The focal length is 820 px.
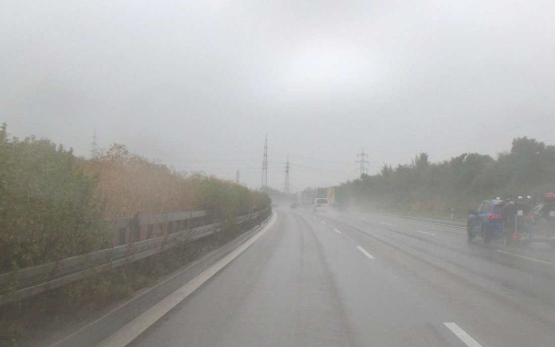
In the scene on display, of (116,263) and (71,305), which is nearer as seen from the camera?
(71,305)

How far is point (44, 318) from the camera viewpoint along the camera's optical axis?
370 inches

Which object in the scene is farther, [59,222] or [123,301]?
[123,301]

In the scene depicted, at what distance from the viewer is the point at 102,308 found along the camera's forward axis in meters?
10.8

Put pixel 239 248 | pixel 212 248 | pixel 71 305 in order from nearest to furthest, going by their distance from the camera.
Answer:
1. pixel 71 305
2. pixel 212 248
3. pixel 239 248

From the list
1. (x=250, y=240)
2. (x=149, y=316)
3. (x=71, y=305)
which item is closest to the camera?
(x=71, y=305)

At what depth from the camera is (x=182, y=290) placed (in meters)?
14.0

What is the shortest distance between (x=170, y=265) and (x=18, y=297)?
898 centimetres

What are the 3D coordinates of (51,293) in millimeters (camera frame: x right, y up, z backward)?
(-2539, -1292, -9349)

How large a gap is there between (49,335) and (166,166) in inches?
445

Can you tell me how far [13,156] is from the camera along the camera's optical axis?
8.95 m

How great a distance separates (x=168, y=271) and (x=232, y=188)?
57.8 feet

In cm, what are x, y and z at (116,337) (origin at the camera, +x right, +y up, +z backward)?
(-180, -174, -921)

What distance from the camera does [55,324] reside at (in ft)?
29.7

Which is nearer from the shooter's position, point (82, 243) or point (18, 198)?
point (18, 198)

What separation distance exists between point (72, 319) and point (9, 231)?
74.7 inches

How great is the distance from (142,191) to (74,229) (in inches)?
275

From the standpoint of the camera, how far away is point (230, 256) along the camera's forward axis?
22.4 m

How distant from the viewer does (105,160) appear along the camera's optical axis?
55.9 feet

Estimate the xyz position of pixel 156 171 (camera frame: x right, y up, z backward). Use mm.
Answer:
(-2822, 41, -19440)

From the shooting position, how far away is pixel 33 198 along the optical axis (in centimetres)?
816

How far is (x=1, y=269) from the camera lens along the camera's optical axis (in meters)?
7.86

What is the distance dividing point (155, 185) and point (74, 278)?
7198mm
